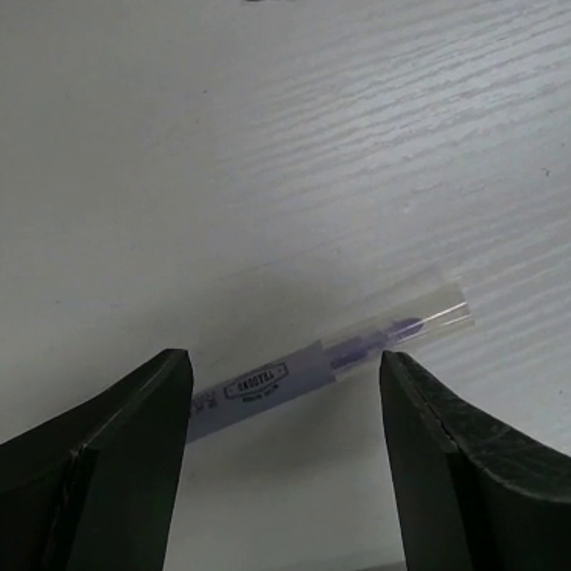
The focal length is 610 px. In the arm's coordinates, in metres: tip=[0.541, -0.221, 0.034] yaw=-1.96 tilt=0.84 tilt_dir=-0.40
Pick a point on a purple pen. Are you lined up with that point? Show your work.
Purple pen: pixel (437, 312)
Where the gripper would land if lowered vertically: (284, 356)
Gap right in the image ≈ 0.041 m
Gap up in the image ≈ 0.011 m
Image right, in the arm's axes = (cos(yaw), sin(yaw)) = (cos(-1.96), sin(-1.96)) = (-0.379, -0.925)
Image up, in the arm's axes = (-sin(yaw), cos(yaw)) = (0.925, -0.379)
Move = gap right * image right + gap up * image up = 0.041 * (-0.379, -0.925) + 0.011 * (0.925, -0.379) = (-0.005, -0.042) m
Target = tip + move = (0.541, -0.221) + (-0.005, -0.042) = (0.536, -0.263) m
Distance to move = sqrt((-0.005)^2 + (-0.042)^2) = 0.042 m
Lined up (within 0.02 m)? 0.042 >= 0.02, so no
